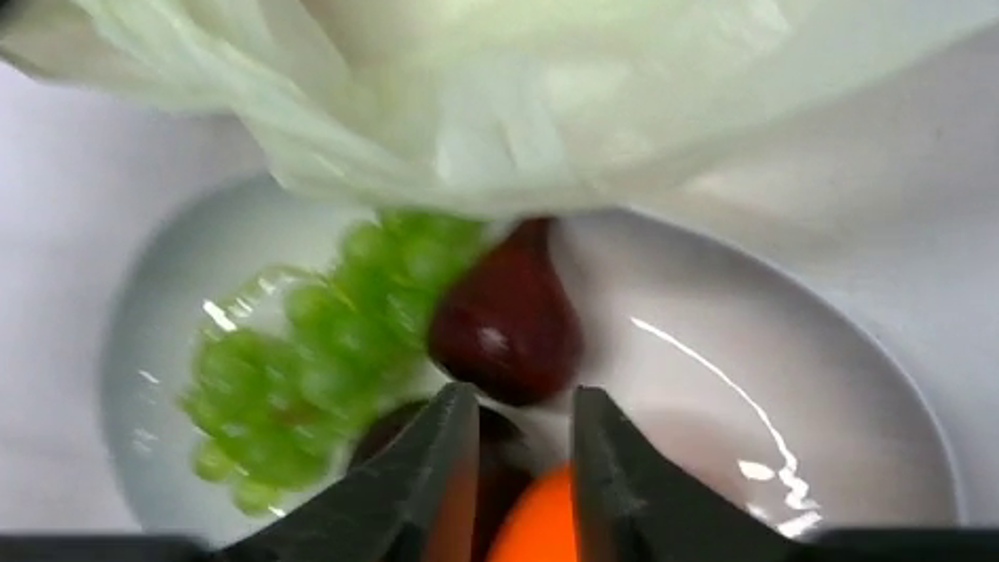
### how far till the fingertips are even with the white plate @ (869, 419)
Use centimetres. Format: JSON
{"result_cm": 5.4}

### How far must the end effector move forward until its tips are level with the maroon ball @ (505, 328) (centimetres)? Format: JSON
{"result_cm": 7.4}

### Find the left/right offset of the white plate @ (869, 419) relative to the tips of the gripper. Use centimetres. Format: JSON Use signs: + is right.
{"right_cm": 10.6}

